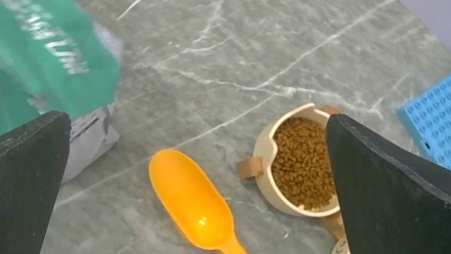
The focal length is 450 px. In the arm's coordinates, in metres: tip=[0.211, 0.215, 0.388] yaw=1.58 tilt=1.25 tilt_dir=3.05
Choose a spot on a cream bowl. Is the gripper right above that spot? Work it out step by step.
Cream bowl: at (267, 150)
Where the gripper would land: (111, 198)
Gap right in the image: about 0.167 m
Gap up in the image: about 0.053 m
Image right, in the arm's axes = (cos(yaw), sin(yaw)) = (cos(1.58), sin(1.58)) = (-0.009, 1.000)
Image up, in the arm's axes = (-sin(yaw), cos(yaw)) = (-1.000, -0.009)
Move = gap right * image right + gap up * image up = 0.167 * (-0.009, 1.000) + 0.053 * (-1.000, -0.009) = (-0.055, 0.167) m
New position = tip + move = (0.211, 0.215) + (-0.055, 0.167) = (0.156, 0.382) m
Length of the move = sqrt((-0.055)^2 + 0.167^2) = 0.176 m
Lined up (within 0.02 m)? 0.176 >= 0.02, so no
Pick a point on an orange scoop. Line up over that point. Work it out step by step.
Orange scoop: at (195, 204)
Where the gripper would land: (111, 198)
Gap right in the image: about 0.087 m
Gap up in the image: about -0.007 m
Image right, in the arm's axes = (cos(yaw), sin(yaw)) = (cos(1.58), sin(1.58)) = (-0.009, 1.000)
Image up, in the arm's axes = (-sin(yaw), cos(yaw)) = (-1.000, -0.009)
Move = gap right * image right + gap up * image up = 0.087 * (-0.009, 1.000) + (-0.007) * (-1.000, -0.009) = (0.006, 0.087) m
New position = tip + move = (0.211, 0.215) + (0.006, 0.087) = (0.217, 0.302) m
Length of the move = sqrt(0.006^2 + 0.087^2) = 0.087 m
Lined up to begin with (within 0.02 m)? 0.087 >= 0.02, so no
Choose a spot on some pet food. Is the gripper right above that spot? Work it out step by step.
Pet food: at (305, 163)
Where the gripper would land: (111, 198)
Gap right in the image: about 0.224 m
Gap up in the image: about 0.043 m
Image right, in the arm's axes = (cos(yaw), sin(yaw)) = (cos(1.58), sin(1.58)) = (-0.009, 1.000)
Image up, in the arm's axes = (-sin(yaw), cos(yaw)) = (-1.000, -0.009)
Move = gap right * image right + gap up * image up = 0.224 * (-0.009, 1.000) + 0.043 * (-1.000, -0.009) = (-0.045, 0.224) m
New position = tip + move = (0.211, 0.215) + (-0.045, 0.224) = (0.166, 0.439) m
Length of the move = sqrt((-0.045)^2 + 0.224^2) = 0.228 m
Lined up (within 0.02 m)? 0.228 >= 0.02, so no
